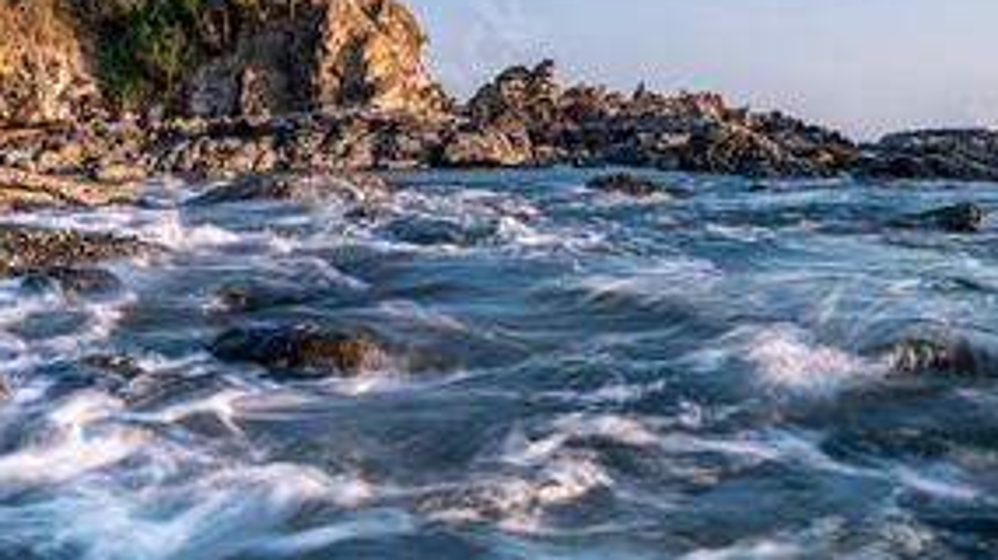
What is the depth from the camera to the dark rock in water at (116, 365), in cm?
448.8
